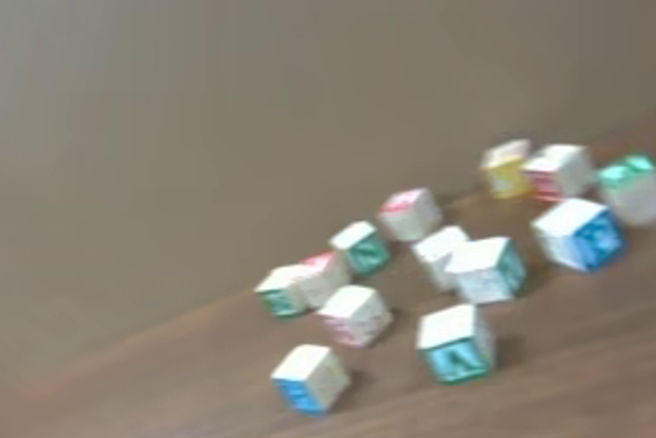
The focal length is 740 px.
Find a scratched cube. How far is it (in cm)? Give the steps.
Location: (456, 338)
Edge pixels: (445, 308), (465, 379)
Size in the image = √((465 - 445)² + (379 - 308)²) = 74 px
True size ≈ 4.1 cm
Distance = focal length · true size / size in the image = 740 · 4.1 / 74 = 41.0 cm
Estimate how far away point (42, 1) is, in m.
0.612
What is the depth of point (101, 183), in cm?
69.5
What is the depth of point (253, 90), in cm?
61.2
